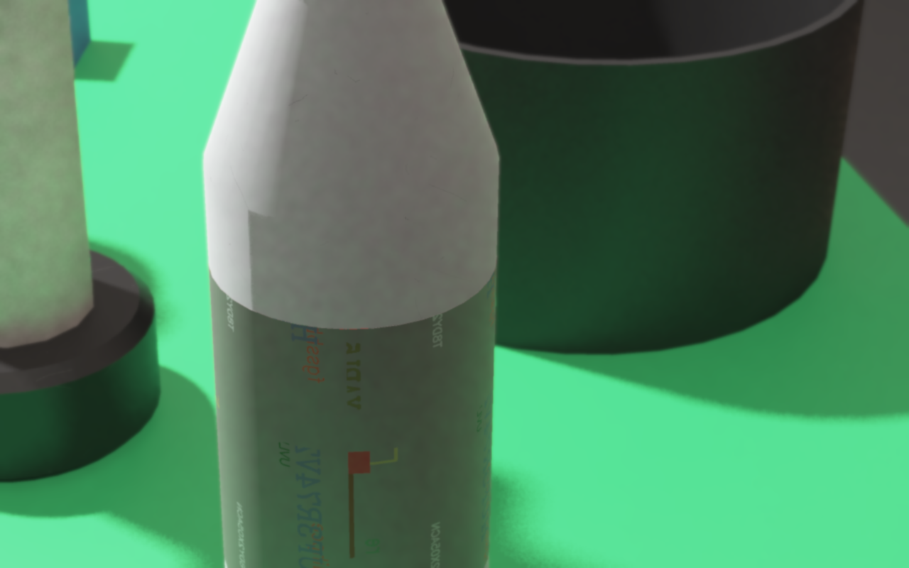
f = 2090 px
The camera is separated from the point at (x=429, y=272) by 410 mm.
Looking through the camera, the point at (x=343, y=437) is about 424 mm away.
Comparing the point at (x=349, y=11) with the point at (x=631, y=52), the object at greater depth is the point at (x=631, y=52).
The z-distance from the camera to the point at (x=724, y=205) is 604 mm.
